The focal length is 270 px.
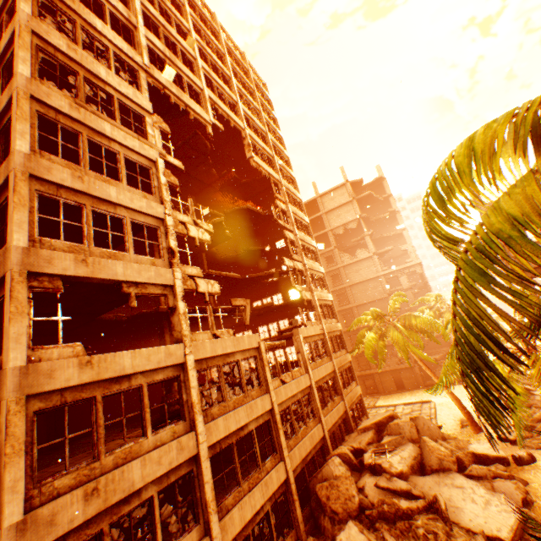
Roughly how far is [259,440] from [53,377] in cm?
1361

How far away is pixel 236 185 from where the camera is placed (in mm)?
26109

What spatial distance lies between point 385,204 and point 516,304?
48.2 metres

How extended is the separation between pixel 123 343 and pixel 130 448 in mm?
18145

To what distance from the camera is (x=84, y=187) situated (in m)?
9.02

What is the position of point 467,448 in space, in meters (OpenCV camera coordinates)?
(11.00, 9.92, 15.08)

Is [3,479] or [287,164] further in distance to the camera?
[287,164]

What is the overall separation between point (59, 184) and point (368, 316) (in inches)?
933

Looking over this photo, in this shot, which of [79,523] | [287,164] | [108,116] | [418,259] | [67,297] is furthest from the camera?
[418,259]

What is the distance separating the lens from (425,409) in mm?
24922

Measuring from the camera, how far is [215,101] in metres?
20.4

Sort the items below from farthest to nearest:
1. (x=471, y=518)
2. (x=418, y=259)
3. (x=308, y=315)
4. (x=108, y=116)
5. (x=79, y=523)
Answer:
(x=418, y=259) > (x=308, y=315) > (x=108, y=116) > (x=471, y=518) > (x=79, y=523)

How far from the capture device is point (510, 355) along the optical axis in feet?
8.54

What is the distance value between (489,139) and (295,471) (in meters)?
15.6

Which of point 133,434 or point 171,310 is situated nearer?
point 171,310

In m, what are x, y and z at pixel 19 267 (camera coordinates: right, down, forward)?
(-6.32, -0.07, 6.82)

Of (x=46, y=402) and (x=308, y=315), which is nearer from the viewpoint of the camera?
(x=46, y=402)

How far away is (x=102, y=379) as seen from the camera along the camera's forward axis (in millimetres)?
7531

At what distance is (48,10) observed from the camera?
11461 millimetres

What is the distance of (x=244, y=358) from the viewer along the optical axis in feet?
43.4

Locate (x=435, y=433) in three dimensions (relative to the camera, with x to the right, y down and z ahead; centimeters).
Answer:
(1063, 1047, 1741)

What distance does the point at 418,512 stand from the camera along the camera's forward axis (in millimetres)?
11078

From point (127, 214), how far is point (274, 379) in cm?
1079
